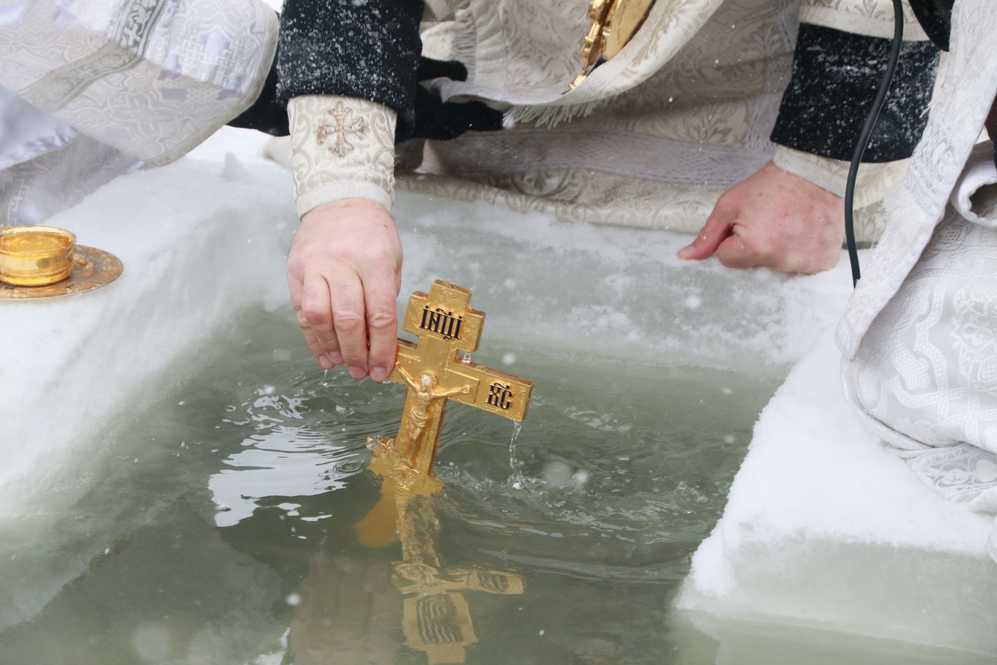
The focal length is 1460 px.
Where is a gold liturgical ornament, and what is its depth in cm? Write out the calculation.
Position in the image: (441, 380)
Edge pixels: (413, 480), (467, 290)
Size in the image = sqrt((467 - 413)**2 + (480 - 290)**2) = 198 px
Real size ~ 15.2 cm
Distance = focal length * real size / size in the image = 1460 * 15.2 / 198 = 112.1 cm
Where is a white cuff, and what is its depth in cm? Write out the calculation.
Position in the image: (839, 173)
Edge pixels: (772, 160), (898, 182)
Size in the image = sqrt((898 - 772)**2 + (182 - 160)**2) = 128 px
Real size ~ 12.4 cm
Distance = focal length * real size / size in the image = 1460 * 12.4 / 128 = 141.4 cm
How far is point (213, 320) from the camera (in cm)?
140.2
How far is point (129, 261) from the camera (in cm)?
131.0
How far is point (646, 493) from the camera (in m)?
1.176
